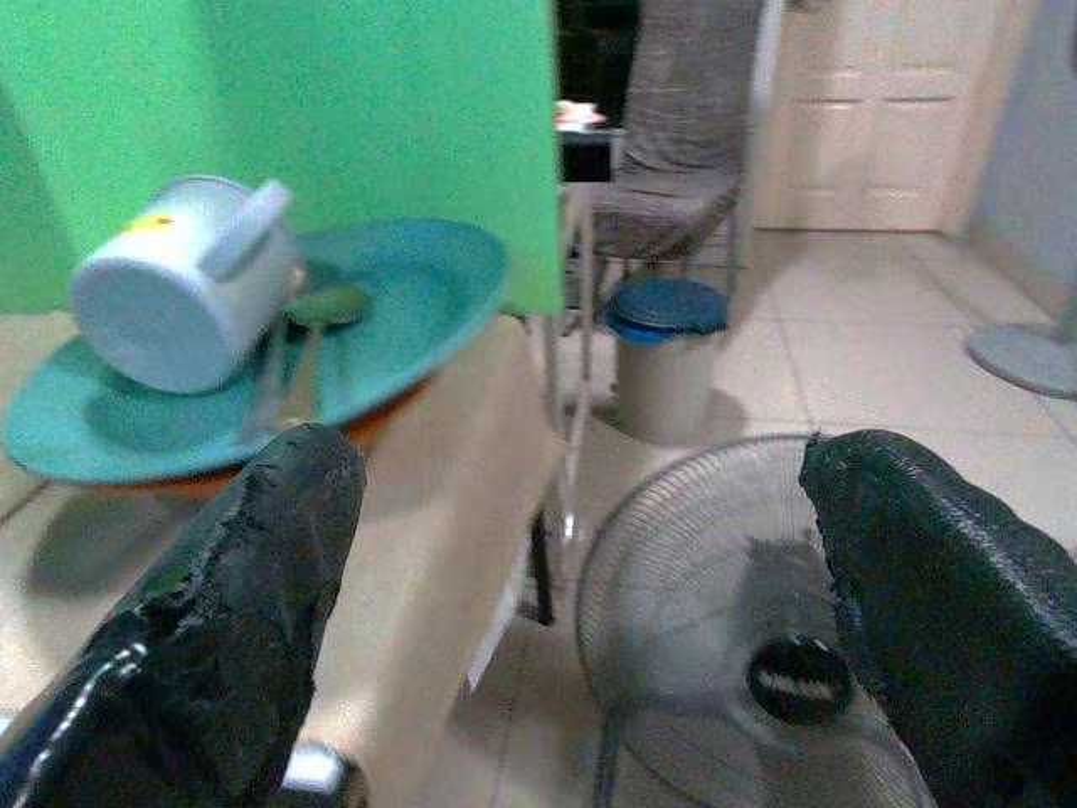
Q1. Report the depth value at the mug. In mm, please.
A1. 274

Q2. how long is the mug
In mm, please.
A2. 105

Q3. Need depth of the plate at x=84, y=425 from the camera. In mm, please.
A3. 285

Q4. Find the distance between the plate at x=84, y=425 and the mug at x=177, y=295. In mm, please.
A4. 69

